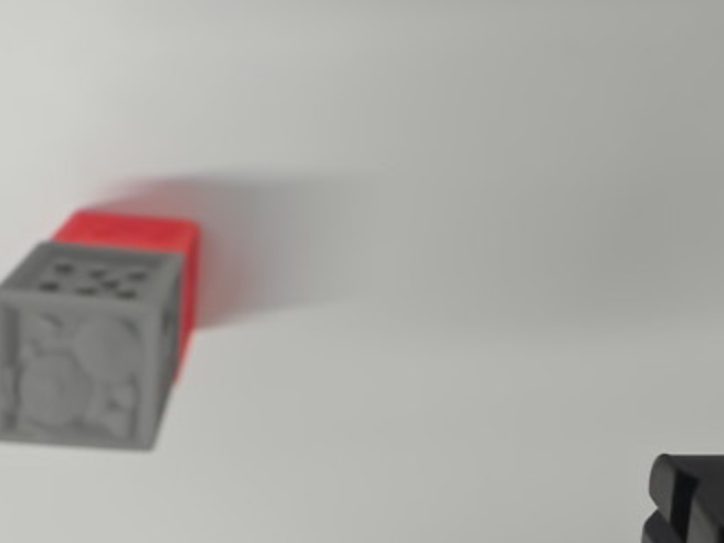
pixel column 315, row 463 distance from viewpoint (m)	0.434
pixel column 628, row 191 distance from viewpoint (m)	0.396
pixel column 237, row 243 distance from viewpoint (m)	0.394
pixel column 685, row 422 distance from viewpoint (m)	0.435
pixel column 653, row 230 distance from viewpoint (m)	0.403
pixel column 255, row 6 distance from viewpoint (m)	0.361
